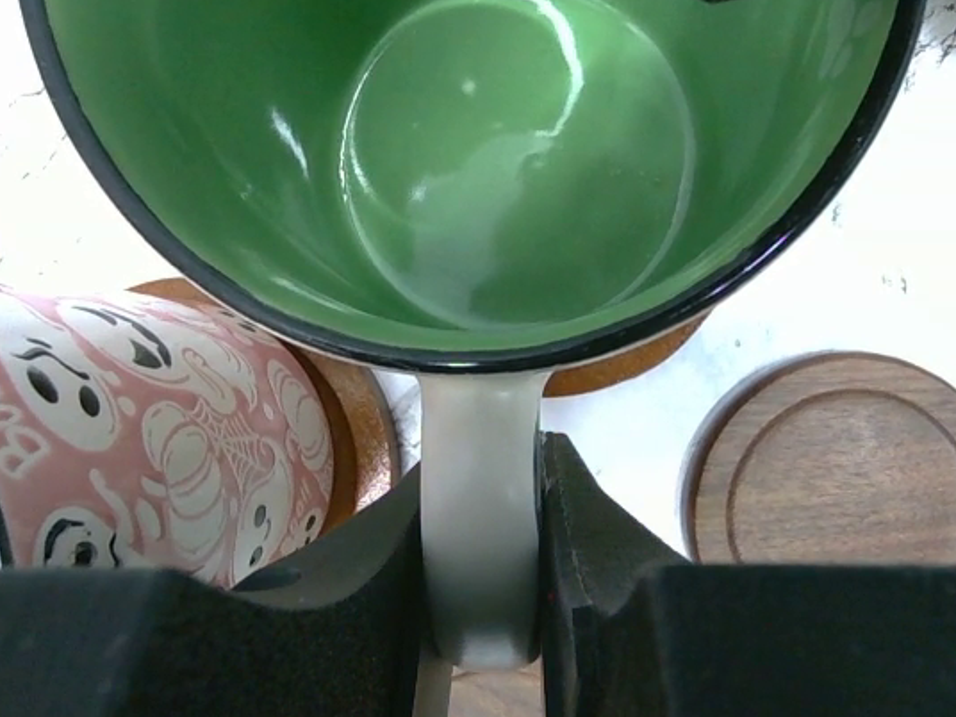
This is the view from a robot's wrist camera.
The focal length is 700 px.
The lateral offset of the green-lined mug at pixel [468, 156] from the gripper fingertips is 8 mm to the left.
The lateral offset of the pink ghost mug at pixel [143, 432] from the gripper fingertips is 52 mm to the left.
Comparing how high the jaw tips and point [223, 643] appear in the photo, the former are higher.
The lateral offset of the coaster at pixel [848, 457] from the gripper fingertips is 93 mm to the right.
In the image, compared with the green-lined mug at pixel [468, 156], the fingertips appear lower.
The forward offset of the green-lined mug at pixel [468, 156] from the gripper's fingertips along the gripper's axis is 61 mm.
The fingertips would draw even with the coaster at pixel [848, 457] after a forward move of 20 mm.
